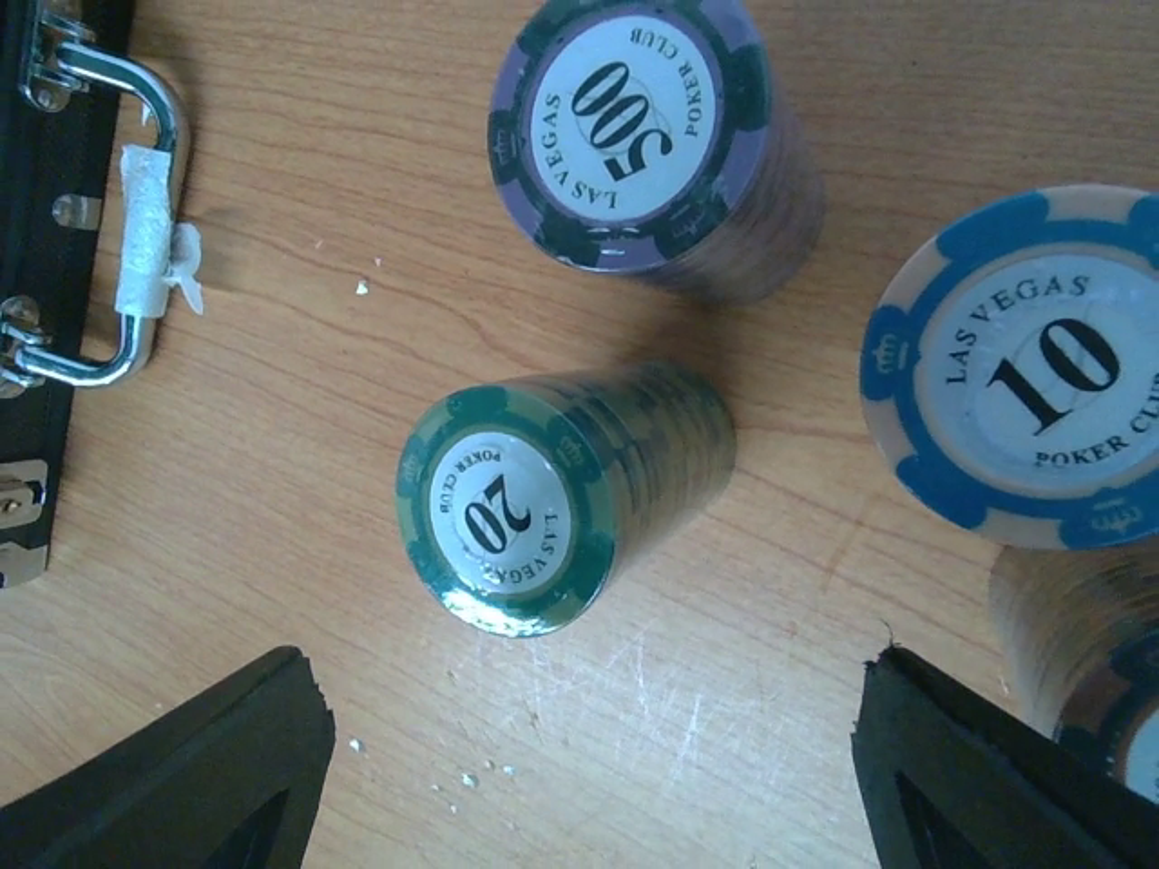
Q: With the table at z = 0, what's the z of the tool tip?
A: 78mm
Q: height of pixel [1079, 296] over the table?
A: 68mm
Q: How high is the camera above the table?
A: 160mm
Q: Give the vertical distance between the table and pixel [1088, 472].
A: 68mm
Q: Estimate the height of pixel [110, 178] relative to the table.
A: 0mm
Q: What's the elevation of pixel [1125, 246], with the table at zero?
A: 68mm
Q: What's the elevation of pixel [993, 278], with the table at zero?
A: 68mm
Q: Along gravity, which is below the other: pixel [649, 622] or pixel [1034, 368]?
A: pixel [649, 622]
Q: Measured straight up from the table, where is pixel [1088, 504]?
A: 68mm
